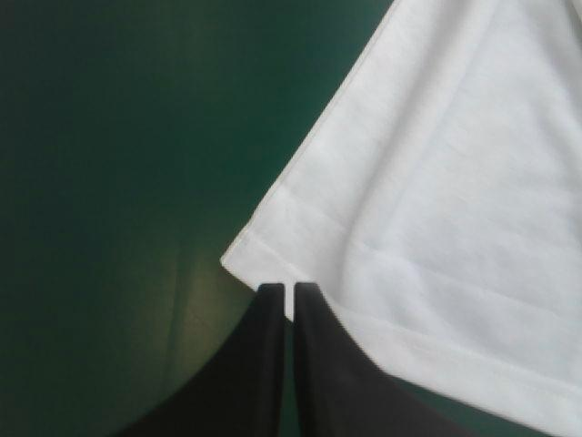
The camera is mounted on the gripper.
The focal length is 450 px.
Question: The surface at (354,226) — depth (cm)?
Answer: 21.6 cm

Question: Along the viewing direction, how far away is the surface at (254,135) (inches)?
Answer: 9.1 in

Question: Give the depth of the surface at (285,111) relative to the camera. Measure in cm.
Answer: 22.8 cm

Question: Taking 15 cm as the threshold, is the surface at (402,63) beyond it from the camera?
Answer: yes

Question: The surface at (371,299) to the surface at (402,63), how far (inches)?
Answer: 4.5 in

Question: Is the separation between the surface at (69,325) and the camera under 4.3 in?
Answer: no

